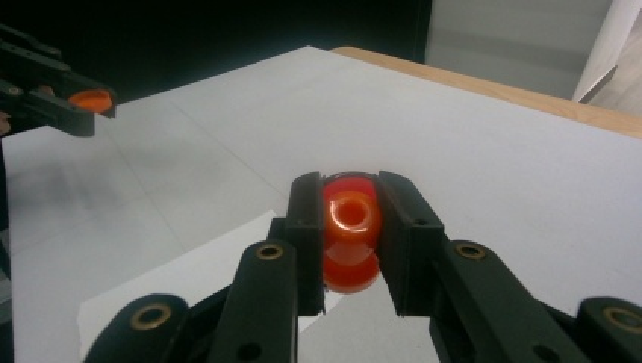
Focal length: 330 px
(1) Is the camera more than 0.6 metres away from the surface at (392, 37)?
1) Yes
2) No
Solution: 1
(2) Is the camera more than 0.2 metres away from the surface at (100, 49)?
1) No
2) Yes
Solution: 2
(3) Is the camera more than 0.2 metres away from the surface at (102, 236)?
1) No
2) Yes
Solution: 2
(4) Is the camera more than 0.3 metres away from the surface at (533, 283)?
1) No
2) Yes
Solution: 1
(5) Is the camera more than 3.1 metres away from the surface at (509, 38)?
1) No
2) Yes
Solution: 1
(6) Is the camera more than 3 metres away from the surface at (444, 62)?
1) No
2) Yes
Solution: 1
